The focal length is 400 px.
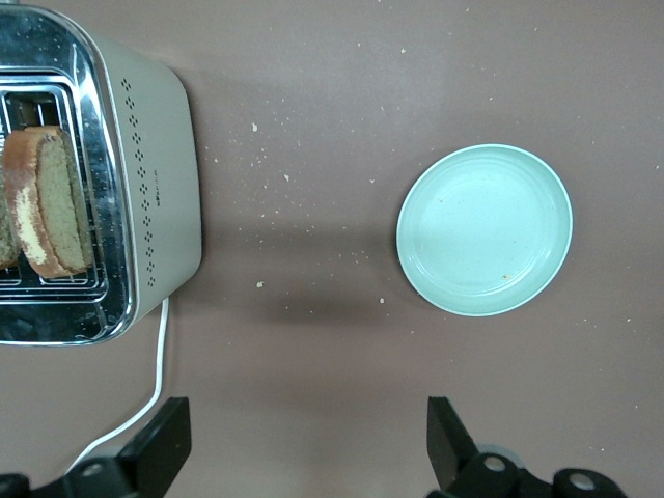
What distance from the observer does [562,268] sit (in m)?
0.49

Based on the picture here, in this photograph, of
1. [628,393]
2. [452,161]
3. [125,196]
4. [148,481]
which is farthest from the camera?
[628,393]

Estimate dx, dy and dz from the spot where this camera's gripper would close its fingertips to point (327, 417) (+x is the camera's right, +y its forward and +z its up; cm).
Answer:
(-0.1, 37.8, -16.0)

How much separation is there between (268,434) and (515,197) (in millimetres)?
442

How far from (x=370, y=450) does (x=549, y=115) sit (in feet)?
1.57

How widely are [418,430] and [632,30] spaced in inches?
20.91

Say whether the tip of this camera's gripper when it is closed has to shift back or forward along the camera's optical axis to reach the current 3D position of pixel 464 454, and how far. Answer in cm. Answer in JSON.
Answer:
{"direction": "back", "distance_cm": 5.1}

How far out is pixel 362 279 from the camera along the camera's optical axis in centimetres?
49.3

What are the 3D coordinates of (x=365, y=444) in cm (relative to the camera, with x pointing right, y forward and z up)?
(4.2, 55.2, -26.4)

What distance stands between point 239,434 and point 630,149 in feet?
1.97

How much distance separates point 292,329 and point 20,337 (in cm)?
27.7

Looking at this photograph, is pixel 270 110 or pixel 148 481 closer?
pixel 148 481

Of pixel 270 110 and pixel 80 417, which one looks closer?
pixel 270 110

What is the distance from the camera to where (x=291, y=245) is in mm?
483

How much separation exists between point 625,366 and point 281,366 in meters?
0.45

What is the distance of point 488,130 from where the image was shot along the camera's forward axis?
44.9cm

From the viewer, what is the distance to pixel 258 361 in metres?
0.52

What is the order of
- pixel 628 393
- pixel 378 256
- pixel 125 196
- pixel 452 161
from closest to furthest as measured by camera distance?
pixel 125 196 → pixel 452 161 → pixel 378 256 → pixel 628 393

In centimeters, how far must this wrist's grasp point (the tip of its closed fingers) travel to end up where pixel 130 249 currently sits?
21.6

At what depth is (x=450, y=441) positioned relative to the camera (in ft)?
0.38

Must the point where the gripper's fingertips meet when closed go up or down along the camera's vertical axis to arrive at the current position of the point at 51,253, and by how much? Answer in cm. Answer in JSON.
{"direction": "up", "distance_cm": 6.2}

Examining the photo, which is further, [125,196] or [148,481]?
[125,196]

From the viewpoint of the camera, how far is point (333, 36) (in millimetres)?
427

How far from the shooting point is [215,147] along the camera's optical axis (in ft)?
1.50

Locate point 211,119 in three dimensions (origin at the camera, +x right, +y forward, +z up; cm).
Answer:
(-13.9, 44.8, 15.0)

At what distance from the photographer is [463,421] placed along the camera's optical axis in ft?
1.78

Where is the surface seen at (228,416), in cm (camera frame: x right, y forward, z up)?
(-14.5, 54.3, -22.1)
